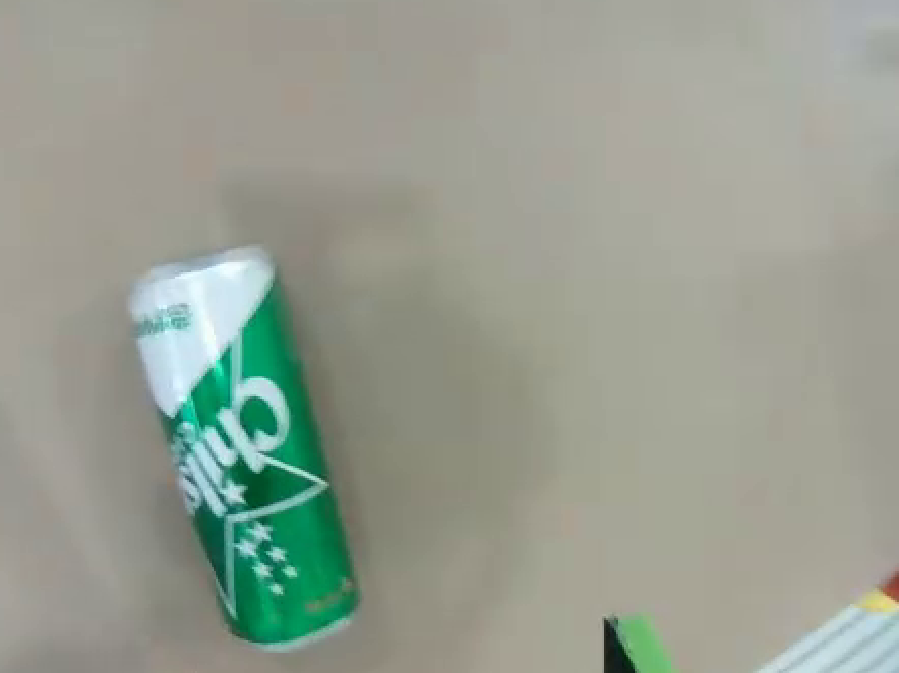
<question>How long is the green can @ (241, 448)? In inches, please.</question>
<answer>It's about 5.2 inches long.</answer>
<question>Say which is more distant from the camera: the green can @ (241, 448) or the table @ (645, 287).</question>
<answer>The table is further away.</answer>
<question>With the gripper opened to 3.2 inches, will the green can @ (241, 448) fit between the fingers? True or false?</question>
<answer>true</answer>
